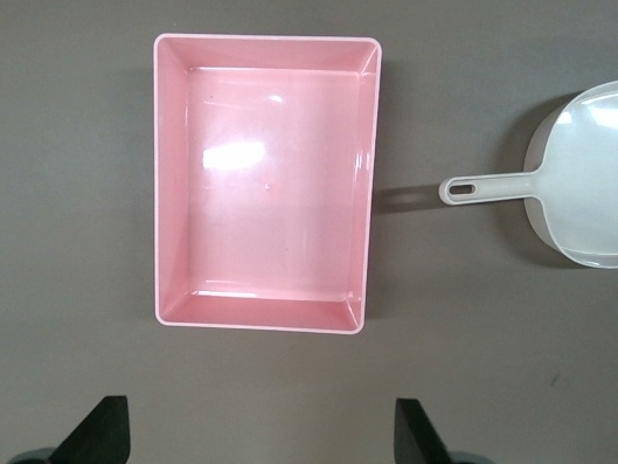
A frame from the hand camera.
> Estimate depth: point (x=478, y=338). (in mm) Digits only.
620
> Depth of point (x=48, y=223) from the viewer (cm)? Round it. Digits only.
60
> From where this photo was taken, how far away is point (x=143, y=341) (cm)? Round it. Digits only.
61
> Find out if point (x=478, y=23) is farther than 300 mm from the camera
Yes.
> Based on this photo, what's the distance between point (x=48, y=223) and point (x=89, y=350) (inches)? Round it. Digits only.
7
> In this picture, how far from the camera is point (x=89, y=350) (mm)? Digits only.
613
